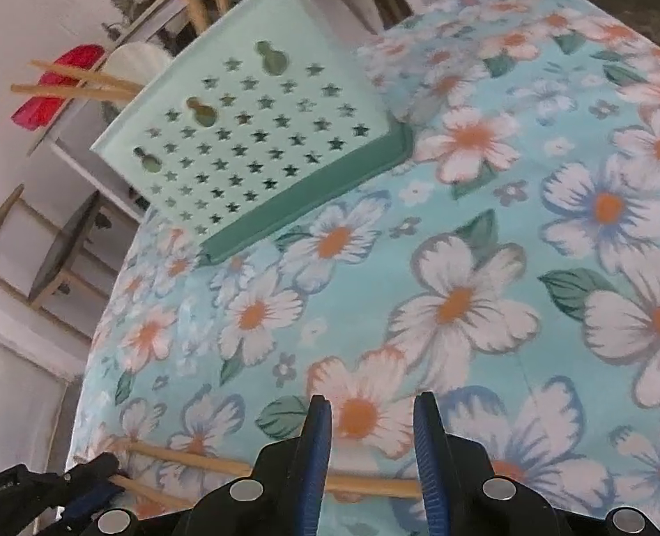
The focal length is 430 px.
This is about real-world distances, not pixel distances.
line length the spot at pixel (251, 517) to the spot at pixel (71, 372)	193.5 centimetres
line length the spot at pixel (252, 341) to the spot at pixel (325, 280)	5.6 centimetres
line length the spot at pixel (42, 344) to the spot at pixel (27, 237)	43.5 centimetres
the spot at pixel (252, 341) depth estimate	24.1 centimetres
